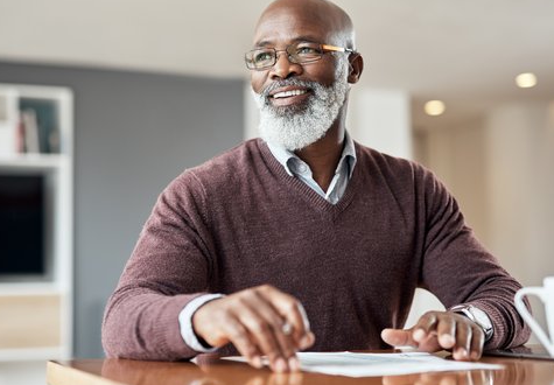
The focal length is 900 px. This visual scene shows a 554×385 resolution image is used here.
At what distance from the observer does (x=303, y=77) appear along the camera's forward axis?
170 cm

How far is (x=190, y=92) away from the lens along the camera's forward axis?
6.23 metres

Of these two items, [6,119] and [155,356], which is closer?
[155,356]

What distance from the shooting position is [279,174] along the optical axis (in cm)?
162

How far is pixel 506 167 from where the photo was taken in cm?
785

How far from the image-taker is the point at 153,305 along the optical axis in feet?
3.71

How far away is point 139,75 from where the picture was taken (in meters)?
6.09

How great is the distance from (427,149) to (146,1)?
501cm

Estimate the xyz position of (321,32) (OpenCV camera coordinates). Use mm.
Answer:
(85, -308, 1721)

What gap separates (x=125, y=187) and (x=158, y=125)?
490mm

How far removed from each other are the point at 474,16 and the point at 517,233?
3.28m

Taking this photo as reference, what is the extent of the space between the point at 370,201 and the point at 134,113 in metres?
4.60

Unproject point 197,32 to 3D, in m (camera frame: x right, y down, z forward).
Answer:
(-0.45, -0.92, 5.11)

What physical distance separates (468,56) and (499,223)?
2.50 m

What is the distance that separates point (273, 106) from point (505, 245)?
655 centimetres

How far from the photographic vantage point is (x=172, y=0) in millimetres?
4519

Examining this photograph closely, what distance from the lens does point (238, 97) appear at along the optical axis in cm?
634

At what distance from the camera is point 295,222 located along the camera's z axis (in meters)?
1.56

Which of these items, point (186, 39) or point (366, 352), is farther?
point (186, 39)

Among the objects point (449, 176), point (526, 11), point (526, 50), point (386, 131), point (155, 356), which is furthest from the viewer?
point (449, 176)

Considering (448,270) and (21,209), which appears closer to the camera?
(448,270)

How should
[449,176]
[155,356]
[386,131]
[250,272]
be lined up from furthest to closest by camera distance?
[449,176], [386,131], [250,272], [155,356]

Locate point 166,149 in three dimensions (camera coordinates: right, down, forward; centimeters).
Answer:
(-76, -29, 612)
